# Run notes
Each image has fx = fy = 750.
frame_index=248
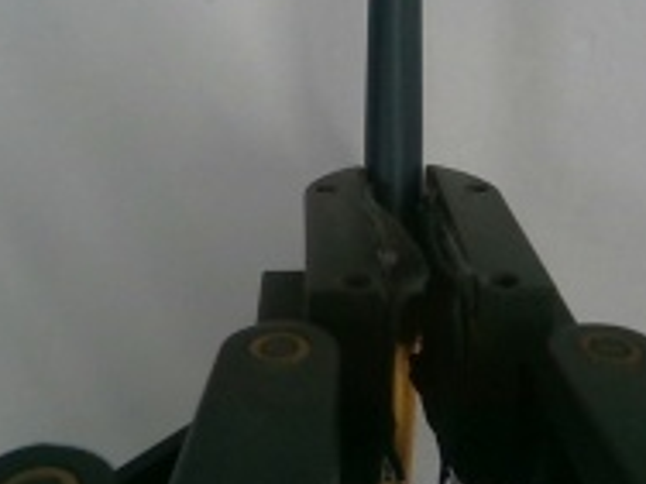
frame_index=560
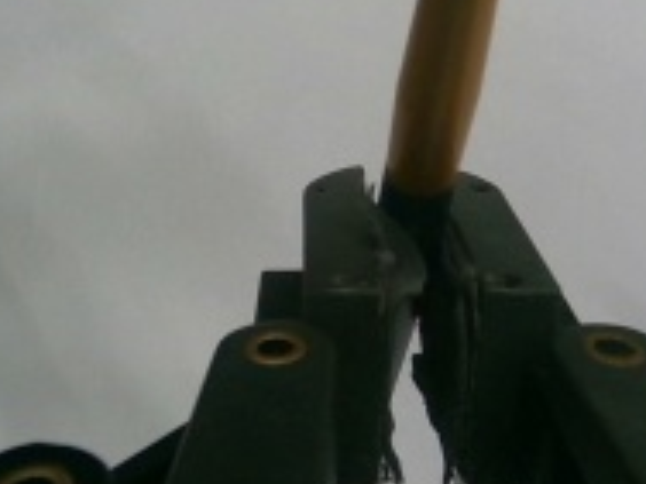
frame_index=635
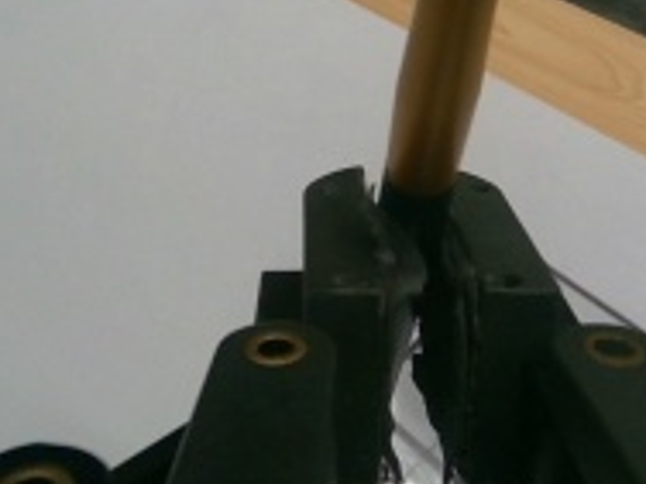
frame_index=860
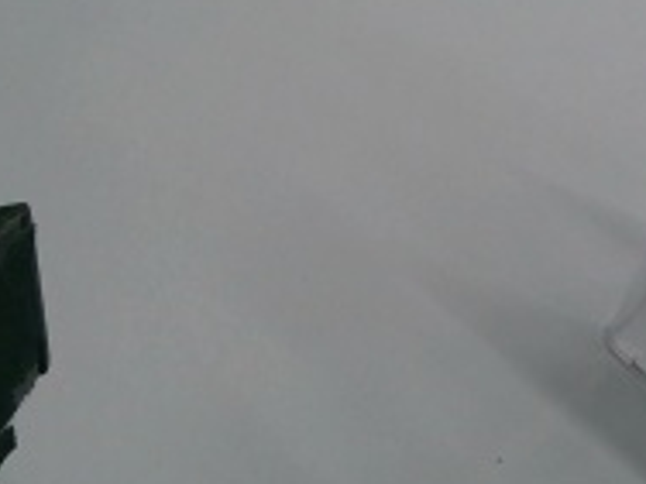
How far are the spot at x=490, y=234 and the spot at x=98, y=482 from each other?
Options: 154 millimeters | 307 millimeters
154 millimeters
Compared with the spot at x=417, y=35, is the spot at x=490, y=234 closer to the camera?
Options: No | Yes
Yes
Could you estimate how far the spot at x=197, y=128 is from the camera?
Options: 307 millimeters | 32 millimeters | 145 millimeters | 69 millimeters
307 millimeters
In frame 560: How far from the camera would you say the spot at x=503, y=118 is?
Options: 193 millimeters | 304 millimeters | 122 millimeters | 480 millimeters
304 millimeters
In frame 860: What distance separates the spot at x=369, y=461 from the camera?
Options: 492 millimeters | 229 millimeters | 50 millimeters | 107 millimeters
229 millimeters
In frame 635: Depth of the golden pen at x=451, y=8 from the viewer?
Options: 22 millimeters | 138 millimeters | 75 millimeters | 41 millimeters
75 millimeters
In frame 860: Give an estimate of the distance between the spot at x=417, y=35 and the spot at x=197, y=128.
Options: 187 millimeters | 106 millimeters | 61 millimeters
106 millimeters
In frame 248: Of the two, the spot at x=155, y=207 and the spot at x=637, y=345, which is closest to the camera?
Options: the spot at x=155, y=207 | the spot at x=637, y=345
the spot at x=637, y=345
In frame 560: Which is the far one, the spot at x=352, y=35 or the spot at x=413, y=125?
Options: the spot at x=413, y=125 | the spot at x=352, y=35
the spot at x=352, y=35
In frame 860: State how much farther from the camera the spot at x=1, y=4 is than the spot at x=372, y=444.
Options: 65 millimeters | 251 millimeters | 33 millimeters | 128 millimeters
128 millimeters
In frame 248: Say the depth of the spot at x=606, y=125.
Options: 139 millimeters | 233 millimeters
139 millimeters
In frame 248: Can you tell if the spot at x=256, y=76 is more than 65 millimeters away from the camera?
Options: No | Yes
Yes
